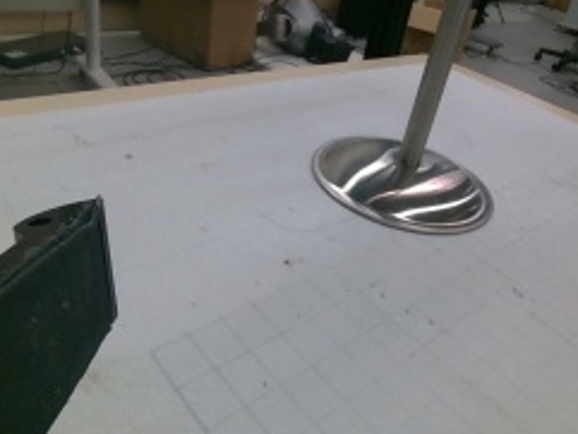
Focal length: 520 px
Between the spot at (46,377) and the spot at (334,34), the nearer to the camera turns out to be the spot at (46,377).
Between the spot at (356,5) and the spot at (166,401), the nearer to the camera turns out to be the spot at (166,401).
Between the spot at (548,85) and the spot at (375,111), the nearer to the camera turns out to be the spot at (375,111).
